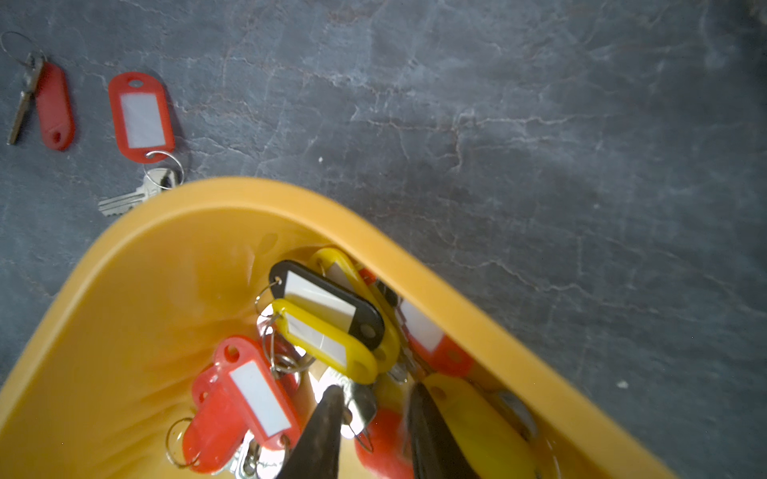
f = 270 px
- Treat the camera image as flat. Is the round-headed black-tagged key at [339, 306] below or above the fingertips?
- above
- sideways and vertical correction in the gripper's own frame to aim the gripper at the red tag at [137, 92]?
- 119 mm to the left / 89 mm up
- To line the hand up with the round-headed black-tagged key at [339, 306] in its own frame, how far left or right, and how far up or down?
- 13 mm to the left / 26 mm up
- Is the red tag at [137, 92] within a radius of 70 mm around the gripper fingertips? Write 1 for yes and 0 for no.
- 0
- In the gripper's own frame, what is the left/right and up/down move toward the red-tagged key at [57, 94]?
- 182 mm to the left / 88 mm up
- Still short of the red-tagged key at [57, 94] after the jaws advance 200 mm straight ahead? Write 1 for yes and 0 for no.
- 0
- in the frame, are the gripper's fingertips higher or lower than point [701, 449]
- higher
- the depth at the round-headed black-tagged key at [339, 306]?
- 94 mm
